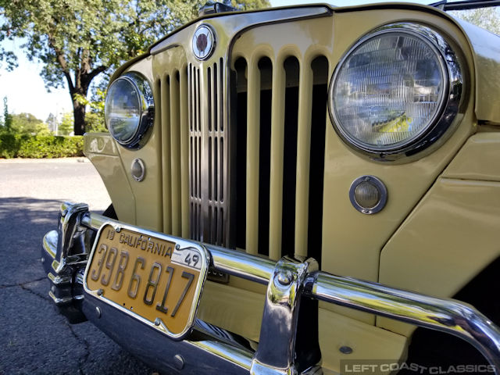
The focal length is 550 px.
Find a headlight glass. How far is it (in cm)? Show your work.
Location: (389, 88)
Edge pixels: (351, 144), (430, 30)
Size in pixels = √((430 − 351)² + (144 − 30)²) = 139 px
Actual size ≈ 20.5 cm
Depth = focal length × actual size ÷ size in pixels = 550 × 20.5 ÷ 139 = 81.1 cm
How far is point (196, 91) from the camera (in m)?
1.048
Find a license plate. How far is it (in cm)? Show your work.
Location: (148, 276)
Edge pixels: (93, 247), (198, 301)
Size in pixels = √((198 − 93)² + (301 − 247)²) = 118 px
Actual size ≈ 20.5 cm
Depth = focal length × actual size ÷ size in pixels = 550 × 20.5 ÷ 118 = 95.6 cm
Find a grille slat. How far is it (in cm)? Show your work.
Location: (282, 151)
Edge pixels: (279, 53), (283, 255)
Size in pixels = √((283 − 279)² + (255 − 53)²) = 202 px
Actual size ≈ 37.2 cm
Depth = focal length × actual size ÷ size in pixels = 550 × 37.2 ÷ 202 = 101.3 cm
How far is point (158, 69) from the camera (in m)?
1.152
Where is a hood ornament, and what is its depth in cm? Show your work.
Location: (203, 42)
Edge pixels: (201, 59), (205, 25)
Size in pixels = √((205 − 201)² + (59 − 25)²) = 34 px
Actual size ≈ 6.4 cm
Depth = focal length × actual size ÷ size in pixels = 550 × 6.4 ÷ 34 = 103.5 cm
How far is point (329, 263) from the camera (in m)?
0.937
